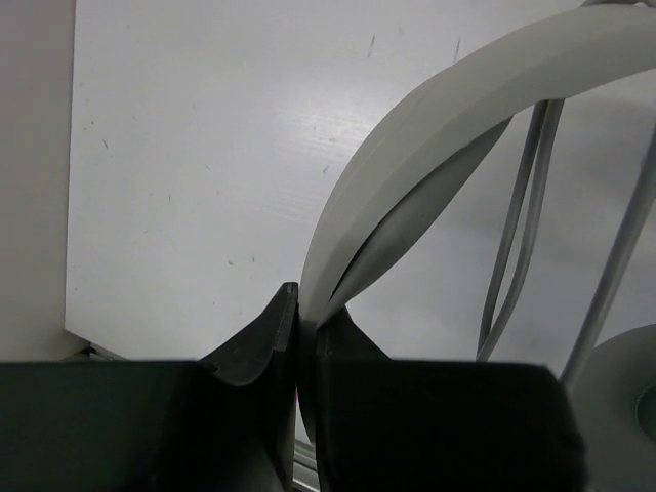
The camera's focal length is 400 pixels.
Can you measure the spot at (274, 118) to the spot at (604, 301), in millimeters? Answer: 296
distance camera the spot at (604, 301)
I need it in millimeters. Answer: 291
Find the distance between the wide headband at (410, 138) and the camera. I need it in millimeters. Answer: 84
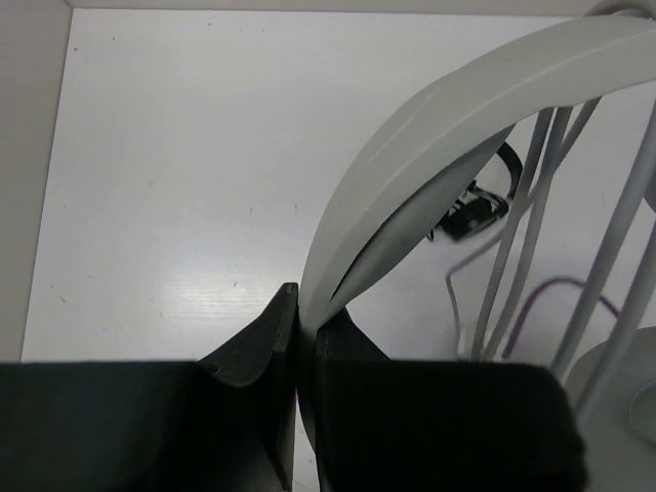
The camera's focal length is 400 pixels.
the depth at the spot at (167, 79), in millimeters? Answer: 604
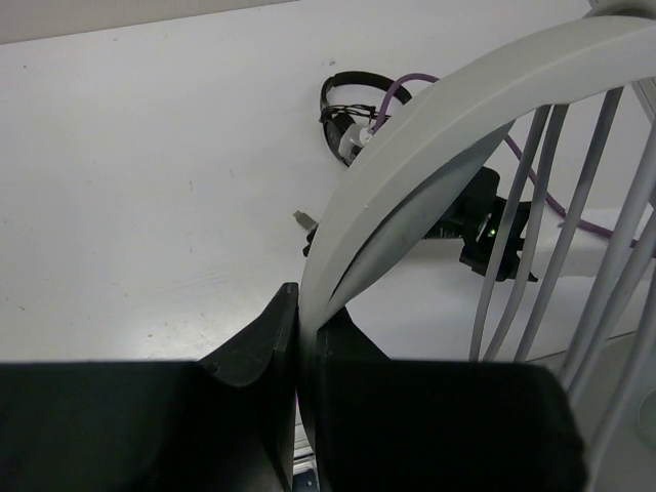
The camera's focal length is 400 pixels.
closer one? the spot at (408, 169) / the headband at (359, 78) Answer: spot at (408, 169)
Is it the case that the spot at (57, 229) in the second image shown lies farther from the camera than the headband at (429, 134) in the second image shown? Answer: Yes
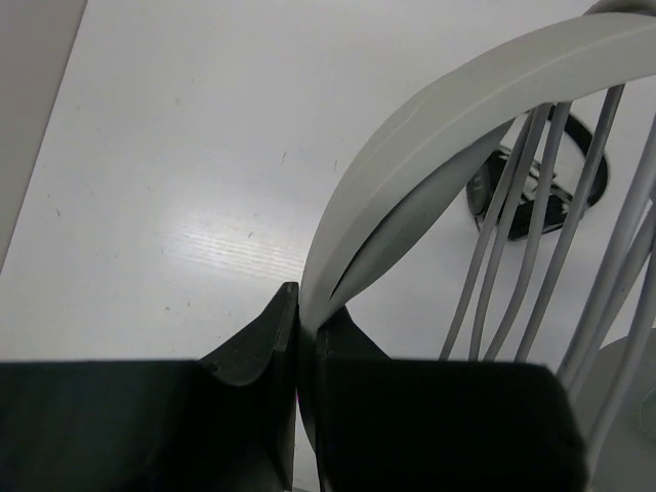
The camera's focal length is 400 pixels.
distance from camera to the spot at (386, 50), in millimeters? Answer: 512
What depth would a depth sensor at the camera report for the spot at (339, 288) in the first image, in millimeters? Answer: 99
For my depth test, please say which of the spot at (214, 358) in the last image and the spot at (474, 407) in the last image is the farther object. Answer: spot at (214, 358) in the last image
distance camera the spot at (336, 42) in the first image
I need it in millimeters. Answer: 318
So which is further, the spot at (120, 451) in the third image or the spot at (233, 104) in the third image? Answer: spot at (233, 104) in the third image
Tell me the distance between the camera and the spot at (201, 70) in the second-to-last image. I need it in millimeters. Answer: 675
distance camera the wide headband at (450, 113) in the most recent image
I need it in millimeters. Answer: 81
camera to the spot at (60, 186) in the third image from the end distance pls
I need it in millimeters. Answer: 580
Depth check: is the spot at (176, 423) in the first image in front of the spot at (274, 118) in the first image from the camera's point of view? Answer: Yes
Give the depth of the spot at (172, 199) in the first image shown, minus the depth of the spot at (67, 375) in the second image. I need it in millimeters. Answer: 367
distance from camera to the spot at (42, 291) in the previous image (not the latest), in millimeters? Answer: 562
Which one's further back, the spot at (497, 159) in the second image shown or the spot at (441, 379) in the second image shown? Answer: spot at (497, 159) in the second image shown
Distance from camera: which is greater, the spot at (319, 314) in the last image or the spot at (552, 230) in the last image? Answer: spot at (552, 230) in the last image
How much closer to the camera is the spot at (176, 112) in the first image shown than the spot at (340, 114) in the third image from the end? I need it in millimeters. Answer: 214
